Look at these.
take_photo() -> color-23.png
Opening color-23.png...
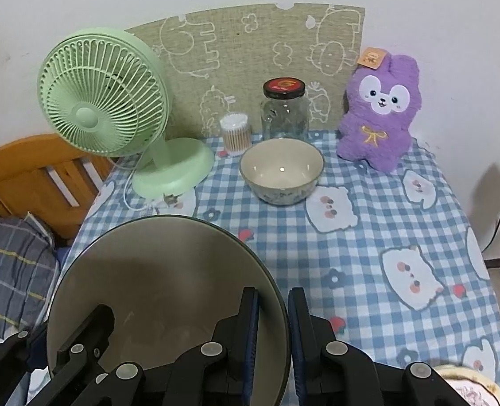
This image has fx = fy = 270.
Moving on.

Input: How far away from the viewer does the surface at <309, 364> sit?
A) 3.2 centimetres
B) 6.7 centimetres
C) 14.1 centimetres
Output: B
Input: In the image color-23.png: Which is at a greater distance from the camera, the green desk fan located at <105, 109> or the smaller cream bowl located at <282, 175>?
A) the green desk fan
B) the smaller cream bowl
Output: B
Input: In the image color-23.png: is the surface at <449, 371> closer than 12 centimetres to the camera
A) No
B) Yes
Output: A
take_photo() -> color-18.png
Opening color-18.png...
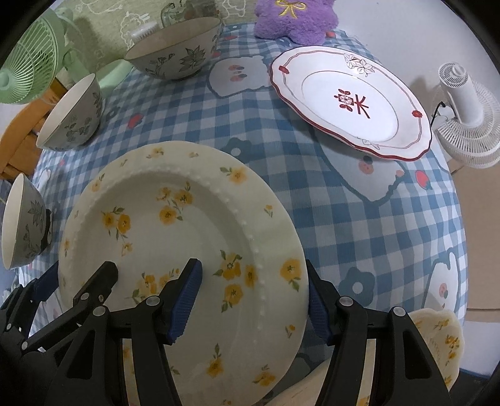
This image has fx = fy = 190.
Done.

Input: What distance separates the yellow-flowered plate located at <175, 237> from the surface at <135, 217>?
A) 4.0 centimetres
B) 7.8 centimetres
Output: A
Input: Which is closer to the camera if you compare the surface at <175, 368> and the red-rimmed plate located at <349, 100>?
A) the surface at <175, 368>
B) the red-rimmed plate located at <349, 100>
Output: A
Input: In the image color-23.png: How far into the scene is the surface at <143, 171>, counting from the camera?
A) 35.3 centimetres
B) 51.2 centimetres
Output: B
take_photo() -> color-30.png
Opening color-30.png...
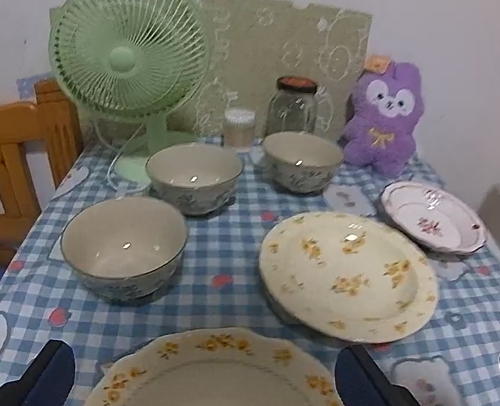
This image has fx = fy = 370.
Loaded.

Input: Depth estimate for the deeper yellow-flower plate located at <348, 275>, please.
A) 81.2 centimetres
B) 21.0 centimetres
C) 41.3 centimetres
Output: C
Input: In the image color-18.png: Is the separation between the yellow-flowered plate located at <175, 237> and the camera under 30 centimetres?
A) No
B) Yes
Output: B
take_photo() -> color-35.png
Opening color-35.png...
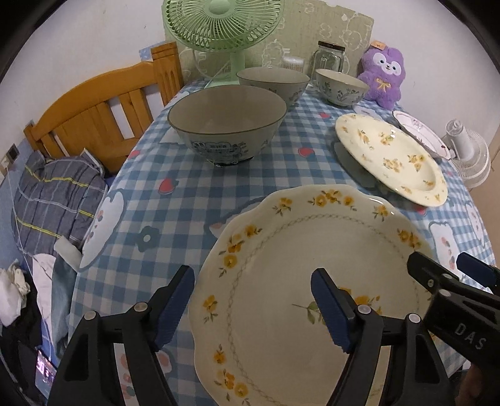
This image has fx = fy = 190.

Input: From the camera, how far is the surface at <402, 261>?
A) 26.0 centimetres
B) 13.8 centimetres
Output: B
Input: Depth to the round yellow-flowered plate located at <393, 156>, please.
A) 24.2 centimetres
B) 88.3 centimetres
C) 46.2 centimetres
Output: A
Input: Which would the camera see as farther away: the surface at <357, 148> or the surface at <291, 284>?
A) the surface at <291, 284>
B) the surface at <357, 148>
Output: B
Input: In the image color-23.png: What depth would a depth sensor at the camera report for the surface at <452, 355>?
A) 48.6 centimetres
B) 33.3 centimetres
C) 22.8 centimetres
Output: C
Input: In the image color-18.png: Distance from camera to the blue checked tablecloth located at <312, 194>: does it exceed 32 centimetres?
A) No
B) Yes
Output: A
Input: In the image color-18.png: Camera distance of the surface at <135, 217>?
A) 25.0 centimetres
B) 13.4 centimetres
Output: B
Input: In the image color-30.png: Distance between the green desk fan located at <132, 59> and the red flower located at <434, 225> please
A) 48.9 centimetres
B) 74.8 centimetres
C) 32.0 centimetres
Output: A
